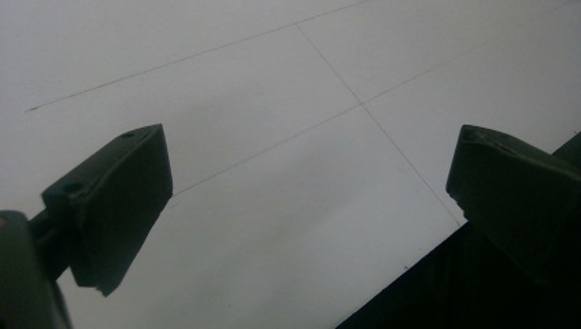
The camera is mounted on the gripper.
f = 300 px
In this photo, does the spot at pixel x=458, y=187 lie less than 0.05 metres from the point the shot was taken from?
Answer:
no
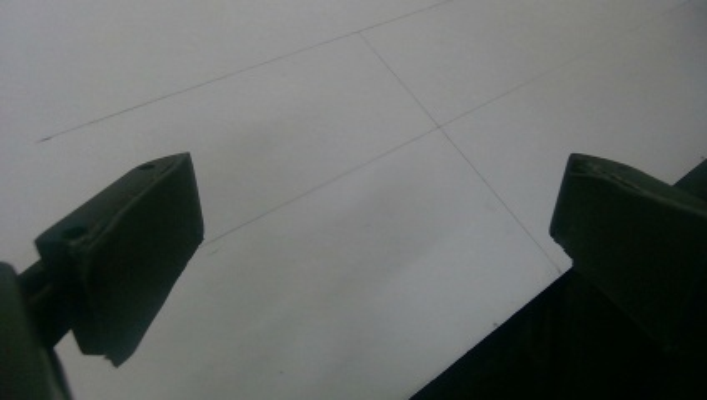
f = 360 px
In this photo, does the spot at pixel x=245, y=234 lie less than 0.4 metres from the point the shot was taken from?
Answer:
yes
